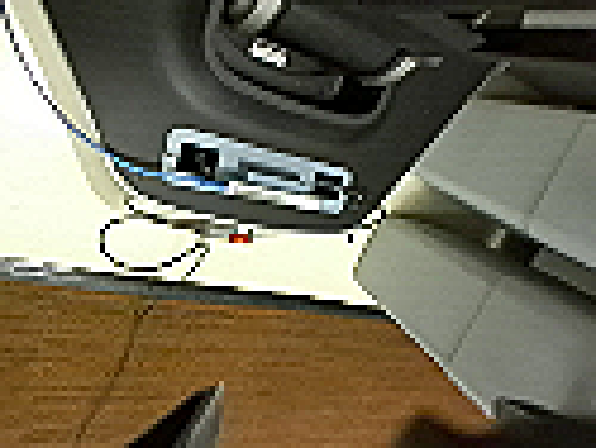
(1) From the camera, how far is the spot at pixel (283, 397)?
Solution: From where the picture was taken, the spot at pixel (283, 397) is about 114.5 centimeters away.
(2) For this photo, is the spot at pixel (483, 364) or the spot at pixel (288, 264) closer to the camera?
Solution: In this photo, of the spot at pixel (483, 364) and the spot at pixel (288, 264), the one closer to the camera is the spot at pixel (483, 364).
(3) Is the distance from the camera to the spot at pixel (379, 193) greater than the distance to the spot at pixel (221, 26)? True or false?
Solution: True.
